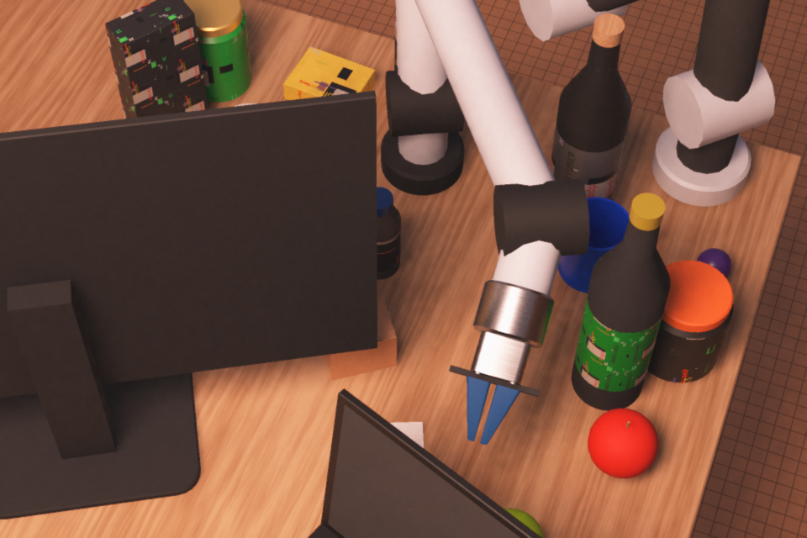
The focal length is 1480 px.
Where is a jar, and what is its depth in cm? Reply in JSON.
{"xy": [223, 48], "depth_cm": 171.5}
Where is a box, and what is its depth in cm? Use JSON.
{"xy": [157, 60], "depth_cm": 163.5}
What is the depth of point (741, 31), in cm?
152.1
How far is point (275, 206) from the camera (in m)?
1.265
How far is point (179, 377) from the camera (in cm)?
155.6
